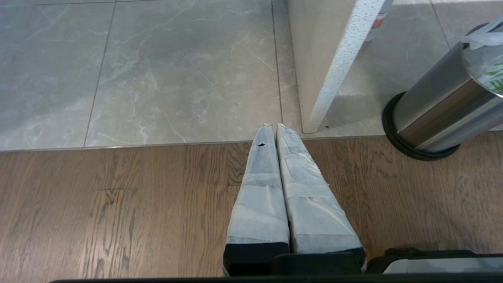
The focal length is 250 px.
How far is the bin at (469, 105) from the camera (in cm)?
56.8
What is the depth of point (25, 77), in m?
0.91
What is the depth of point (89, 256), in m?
0.70
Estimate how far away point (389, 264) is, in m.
0.44
